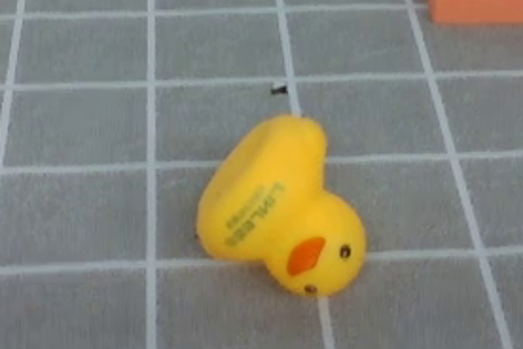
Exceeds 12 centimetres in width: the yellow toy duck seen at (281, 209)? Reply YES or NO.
NO
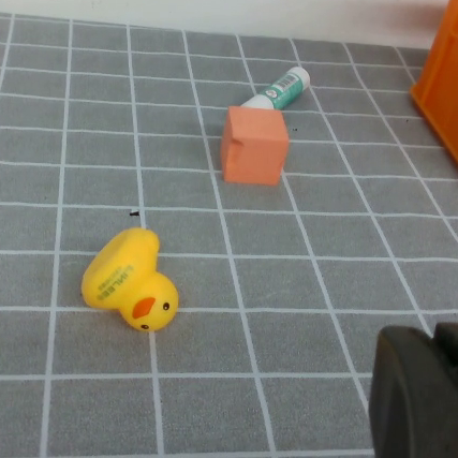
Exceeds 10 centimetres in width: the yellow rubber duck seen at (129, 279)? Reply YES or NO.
NO
